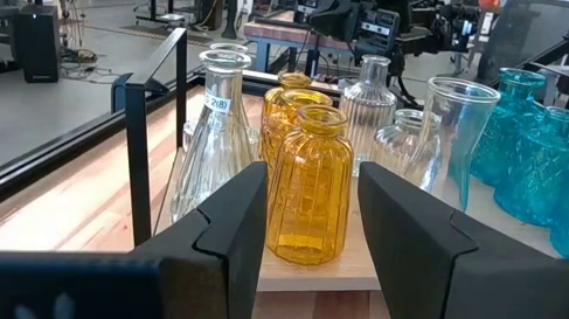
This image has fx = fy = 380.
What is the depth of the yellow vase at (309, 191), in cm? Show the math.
True size ≈ 11.9 cm
Edges: (303, 264), (318, 106)
Size in the image = sqrt((318 - 303)^2 + (264 - 106)^2) = 159 px
Distance = focal length * true size / size in the image = 380 * 11.9 / 159 = 28.4 cm
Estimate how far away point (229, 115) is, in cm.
25.6
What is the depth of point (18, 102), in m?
2.714
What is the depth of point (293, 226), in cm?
28.0
